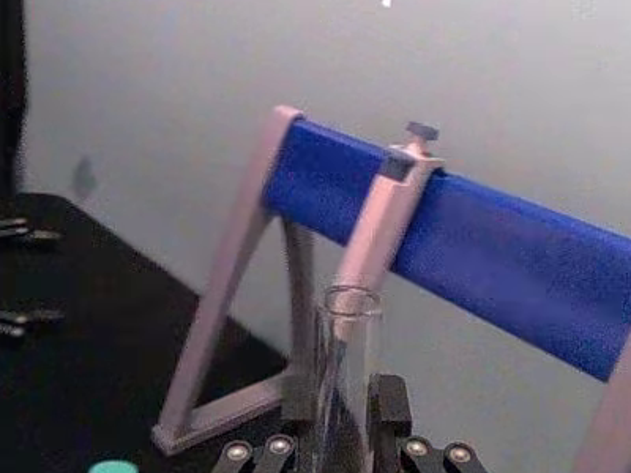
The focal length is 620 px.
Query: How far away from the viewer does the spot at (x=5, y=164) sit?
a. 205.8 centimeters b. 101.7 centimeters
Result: b
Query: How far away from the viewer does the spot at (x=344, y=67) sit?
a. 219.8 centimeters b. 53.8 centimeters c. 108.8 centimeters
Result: b
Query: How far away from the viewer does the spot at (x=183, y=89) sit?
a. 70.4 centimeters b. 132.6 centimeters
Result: a
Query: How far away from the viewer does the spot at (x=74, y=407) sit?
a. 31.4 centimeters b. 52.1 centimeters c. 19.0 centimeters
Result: b
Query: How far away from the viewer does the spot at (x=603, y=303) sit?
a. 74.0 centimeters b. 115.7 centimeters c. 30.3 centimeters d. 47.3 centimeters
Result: c
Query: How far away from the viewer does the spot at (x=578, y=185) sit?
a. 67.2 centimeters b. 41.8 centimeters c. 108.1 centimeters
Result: b
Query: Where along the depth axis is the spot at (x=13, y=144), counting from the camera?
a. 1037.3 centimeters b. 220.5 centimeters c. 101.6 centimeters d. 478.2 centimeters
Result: c
